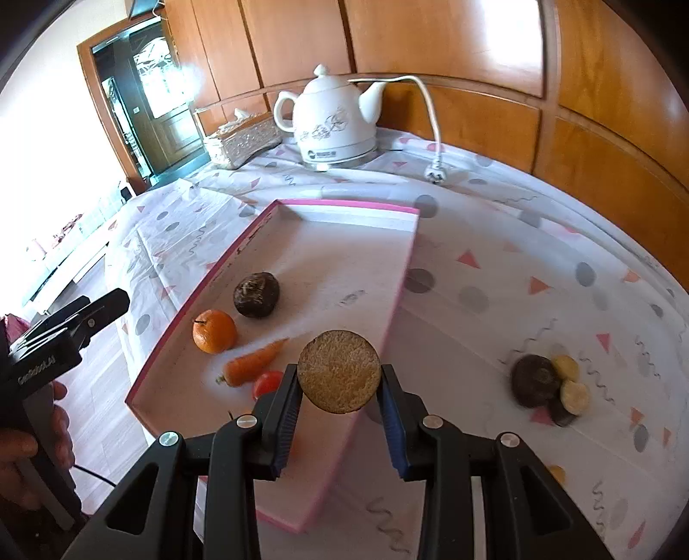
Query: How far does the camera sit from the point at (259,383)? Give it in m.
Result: approx. 0.171 m
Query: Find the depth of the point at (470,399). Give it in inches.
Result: approx. 6.6 in
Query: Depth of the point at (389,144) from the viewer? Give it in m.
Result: approx. 0.439 m
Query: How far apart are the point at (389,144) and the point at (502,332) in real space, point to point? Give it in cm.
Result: approx. 41.1 cm
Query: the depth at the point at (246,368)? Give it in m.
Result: approx. 0.188 m
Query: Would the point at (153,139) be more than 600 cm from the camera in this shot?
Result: no
